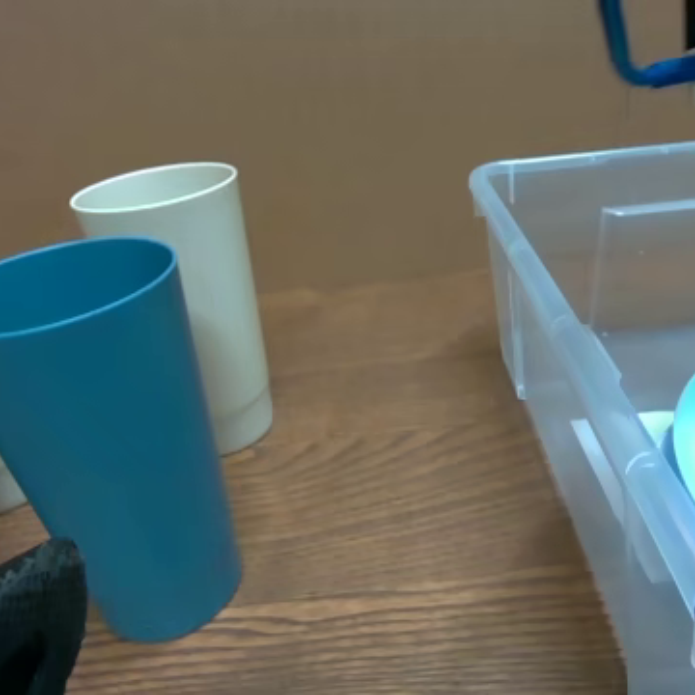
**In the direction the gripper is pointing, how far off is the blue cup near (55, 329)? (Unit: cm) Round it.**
11 centimeters

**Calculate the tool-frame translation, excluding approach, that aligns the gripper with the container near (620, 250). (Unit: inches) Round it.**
Right 6 inches; down 2 inches

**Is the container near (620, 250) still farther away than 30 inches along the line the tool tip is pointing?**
No

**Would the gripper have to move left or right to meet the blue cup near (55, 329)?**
Left

